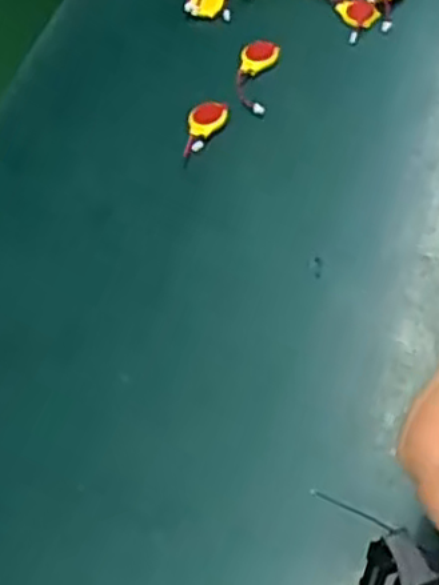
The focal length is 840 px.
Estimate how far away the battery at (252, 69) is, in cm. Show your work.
Edges: (269, 41), (249, 112)
Actual size ≈ 4.1 cm
Size in the image = sqrt((269 - 249)^2 + (112 - 41)^2) = 74 px
Depth = focal length * actual size / size in the image = 840 * 4.1 / 74 = 46.5 cm
